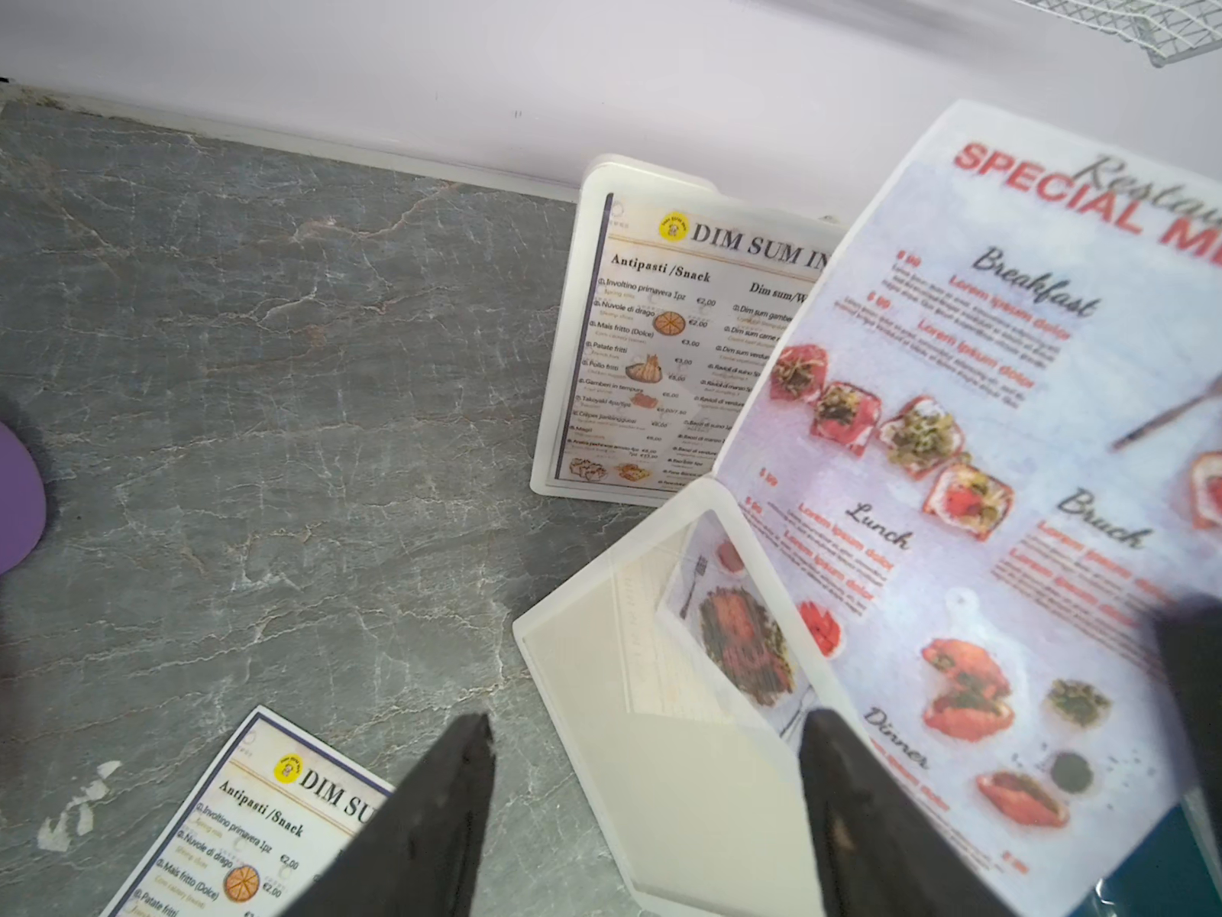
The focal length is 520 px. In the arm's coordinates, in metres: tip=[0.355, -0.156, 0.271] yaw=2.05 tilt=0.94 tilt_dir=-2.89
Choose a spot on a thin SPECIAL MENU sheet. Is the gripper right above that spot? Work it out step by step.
Thin SPECIAL MENU sheet: at (1007, 445)
Going straight down, the gripper lands at: (516, 718)
Gap right in the image ≈ 0.097 m
Gap up in the image ≈ 0.062 m
Image right, in the arm's axes = (cos(yaw), sin(yaw)) = (cos(2.05), sin(2.05)) = (-0.461, 0.887)
Image up, in the arm's axes = (-sin(yaw), cos(yaw)) = (-0.887, -0.461)
Move = gap right · image right + gap up · image up = 0.097 · (-0.461, 0.887) + 0.062 · (-0.887, -0.461) = (-0.100, 0.057) m
Target = tip + move = (0.355, -0.156) + (-0.100, 0.057) = (0.255, -0.099) m
Length of the move = √((-0.100)² + 0.057²) = 0.115 m
Lined up (within 0.02 m)? 0.115 ≥ 0.02, so no
